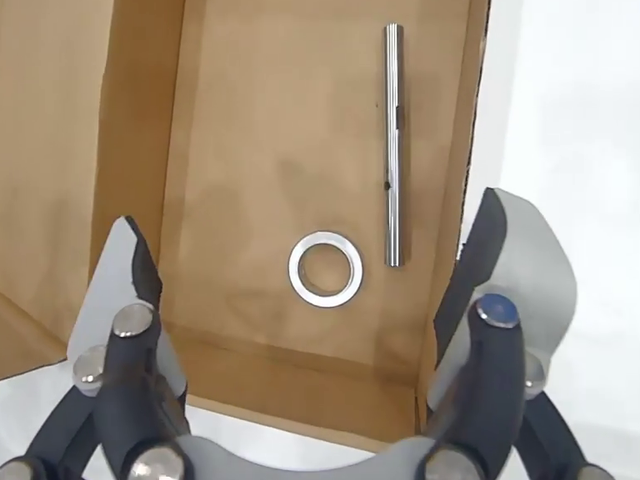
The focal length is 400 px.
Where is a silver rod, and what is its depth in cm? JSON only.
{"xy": [393, 32], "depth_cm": 25.7}
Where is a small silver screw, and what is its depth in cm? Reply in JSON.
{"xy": [156, 475], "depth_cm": 5.6}
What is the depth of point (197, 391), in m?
0.240
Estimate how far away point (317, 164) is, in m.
0.296
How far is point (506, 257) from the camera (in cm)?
8.2
